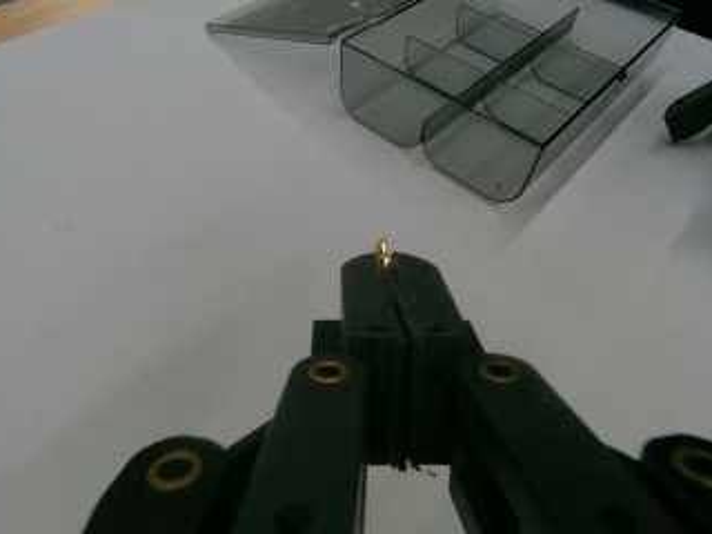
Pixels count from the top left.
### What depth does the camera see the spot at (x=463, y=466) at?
7.6 centimeters.

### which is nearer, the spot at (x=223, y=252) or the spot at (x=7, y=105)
The spot at (x=223, y=252).

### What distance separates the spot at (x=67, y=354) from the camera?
19.0 centimeters.

